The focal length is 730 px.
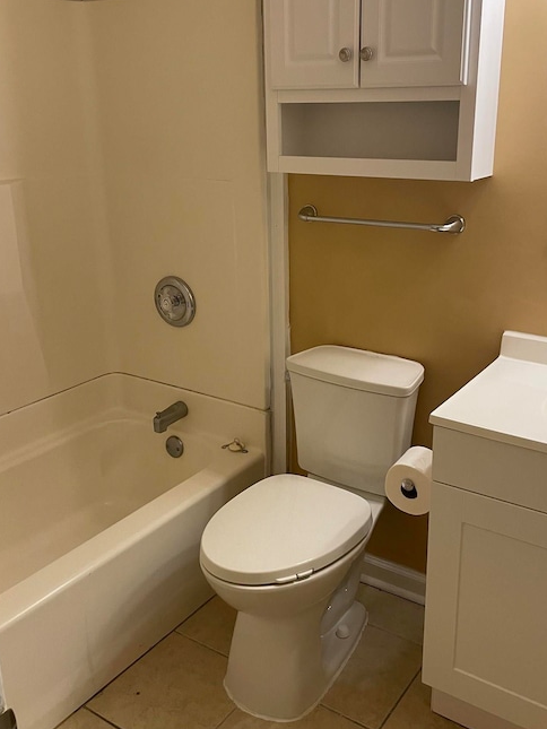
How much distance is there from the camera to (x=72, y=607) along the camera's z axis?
72.1 inches

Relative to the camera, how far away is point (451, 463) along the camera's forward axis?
1.57 m

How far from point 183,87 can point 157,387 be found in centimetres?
101

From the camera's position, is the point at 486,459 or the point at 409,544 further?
the point at 409,544

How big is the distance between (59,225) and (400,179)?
116cm

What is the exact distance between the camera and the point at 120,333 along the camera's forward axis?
2.65m

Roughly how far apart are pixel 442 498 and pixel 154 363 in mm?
1288

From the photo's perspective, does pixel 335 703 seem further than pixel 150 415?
No

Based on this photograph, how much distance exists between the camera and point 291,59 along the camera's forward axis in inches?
70.4

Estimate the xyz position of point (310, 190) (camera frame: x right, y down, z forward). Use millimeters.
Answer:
(107, -505, 2095)

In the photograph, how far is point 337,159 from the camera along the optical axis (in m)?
1.81

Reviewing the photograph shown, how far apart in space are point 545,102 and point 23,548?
1.99 m

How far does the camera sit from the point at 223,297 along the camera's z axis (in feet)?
7.61

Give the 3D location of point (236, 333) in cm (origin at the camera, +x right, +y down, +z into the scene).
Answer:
(-12, -10, 233)

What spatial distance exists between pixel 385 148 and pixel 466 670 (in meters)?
1.30

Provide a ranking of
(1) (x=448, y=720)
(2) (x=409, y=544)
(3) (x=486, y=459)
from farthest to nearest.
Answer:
(2) (x=409, y=544) → (1) (x=448, y=720) → (3) (x=486, y=459)

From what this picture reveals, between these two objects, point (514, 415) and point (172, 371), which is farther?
point (172, 371)

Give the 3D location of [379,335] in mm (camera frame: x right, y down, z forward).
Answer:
(306, -86, 2107)

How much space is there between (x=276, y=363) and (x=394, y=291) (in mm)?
474

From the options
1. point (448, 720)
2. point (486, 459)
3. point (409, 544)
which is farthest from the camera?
point (409, 544)

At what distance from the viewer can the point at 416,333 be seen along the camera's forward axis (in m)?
2.03

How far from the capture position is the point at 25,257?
230 centimetres

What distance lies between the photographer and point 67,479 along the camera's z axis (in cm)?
252
